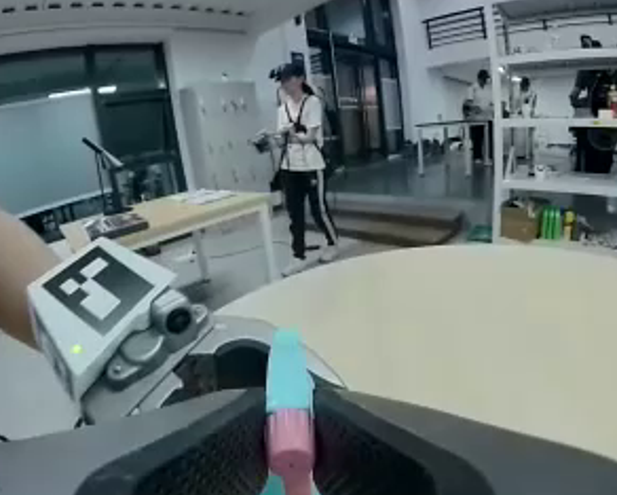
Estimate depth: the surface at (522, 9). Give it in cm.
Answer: 170.2 cm
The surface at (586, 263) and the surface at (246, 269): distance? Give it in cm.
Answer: 239.5 cm
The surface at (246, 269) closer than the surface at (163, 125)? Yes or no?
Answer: yes
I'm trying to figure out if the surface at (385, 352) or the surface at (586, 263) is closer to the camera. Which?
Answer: the surface at (385, 352)
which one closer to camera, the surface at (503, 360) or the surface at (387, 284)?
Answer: the surface at (503, 360)
